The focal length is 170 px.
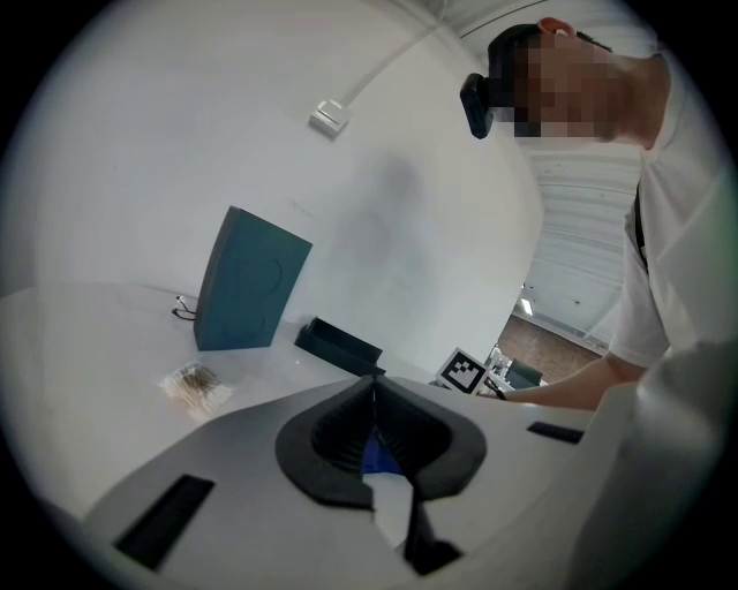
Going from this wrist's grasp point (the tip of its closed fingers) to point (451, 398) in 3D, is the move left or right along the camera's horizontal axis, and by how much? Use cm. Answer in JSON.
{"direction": "right", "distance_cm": 3.3}

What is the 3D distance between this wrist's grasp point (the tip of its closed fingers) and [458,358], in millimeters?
190

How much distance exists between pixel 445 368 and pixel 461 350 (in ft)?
0.132

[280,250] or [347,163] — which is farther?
[347,163]

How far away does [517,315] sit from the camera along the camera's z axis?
3.999 meters

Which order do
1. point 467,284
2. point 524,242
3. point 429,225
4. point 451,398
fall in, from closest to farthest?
point 451,398
point 429,225
point 467,284
point 524,242

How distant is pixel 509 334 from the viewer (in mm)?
3989

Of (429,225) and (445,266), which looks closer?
(429,225)

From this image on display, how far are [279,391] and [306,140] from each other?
1.907 feet

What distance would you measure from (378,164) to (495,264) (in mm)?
954

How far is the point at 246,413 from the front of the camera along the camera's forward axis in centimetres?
5.8

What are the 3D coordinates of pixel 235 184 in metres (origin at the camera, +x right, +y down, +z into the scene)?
(-0.325, -0.262, 0.322)

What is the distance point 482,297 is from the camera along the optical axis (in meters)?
1.004

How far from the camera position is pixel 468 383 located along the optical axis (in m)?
0.212

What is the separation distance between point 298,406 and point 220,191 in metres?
0.503

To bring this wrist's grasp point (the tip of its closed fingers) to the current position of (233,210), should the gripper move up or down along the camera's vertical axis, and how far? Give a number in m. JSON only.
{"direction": "up", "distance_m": 0.175}

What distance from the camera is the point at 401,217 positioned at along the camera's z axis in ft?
1.854

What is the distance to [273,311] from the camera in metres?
0.315

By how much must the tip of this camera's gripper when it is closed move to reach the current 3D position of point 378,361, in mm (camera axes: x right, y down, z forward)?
(24, 183, 462)

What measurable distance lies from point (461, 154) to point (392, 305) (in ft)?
2.426

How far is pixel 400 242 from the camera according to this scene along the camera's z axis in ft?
1.949

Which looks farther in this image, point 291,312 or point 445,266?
point 445,266

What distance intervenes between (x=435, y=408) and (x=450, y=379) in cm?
19.4

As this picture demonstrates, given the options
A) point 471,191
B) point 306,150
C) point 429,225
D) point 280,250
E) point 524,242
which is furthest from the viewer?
point 524,242

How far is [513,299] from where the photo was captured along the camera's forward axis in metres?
1.340

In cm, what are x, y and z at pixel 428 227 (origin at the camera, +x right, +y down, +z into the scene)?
(22.7, -25.1, 63.1)

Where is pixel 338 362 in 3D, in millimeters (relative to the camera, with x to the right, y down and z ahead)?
(-77, 173, 409)
